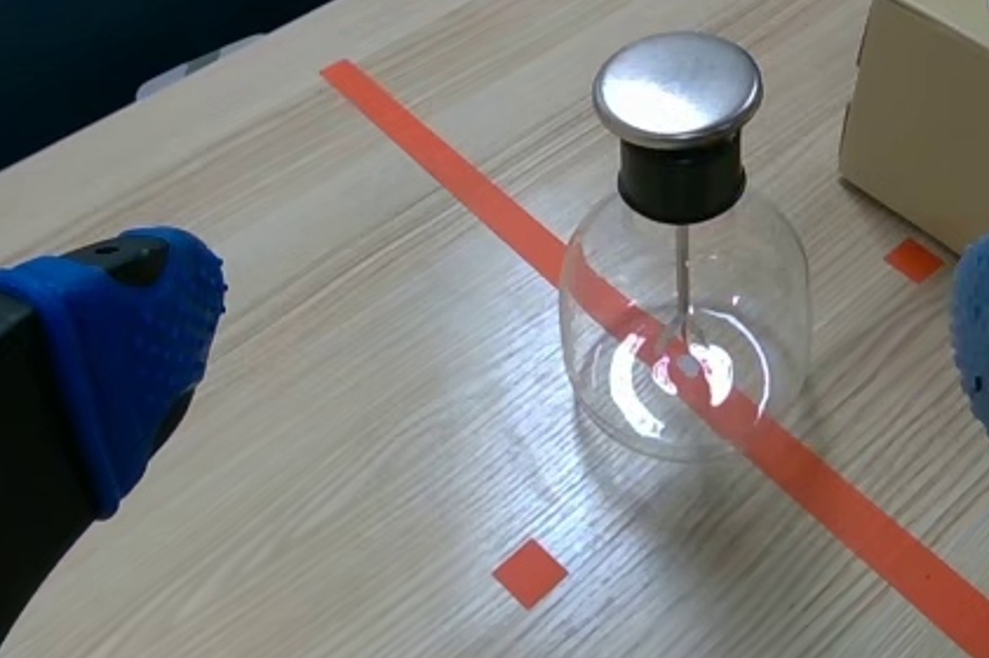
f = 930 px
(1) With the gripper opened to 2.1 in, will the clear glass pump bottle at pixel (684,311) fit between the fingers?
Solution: nope
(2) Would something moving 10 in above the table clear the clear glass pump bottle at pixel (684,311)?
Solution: yep
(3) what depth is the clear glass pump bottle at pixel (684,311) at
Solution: 12.0 in
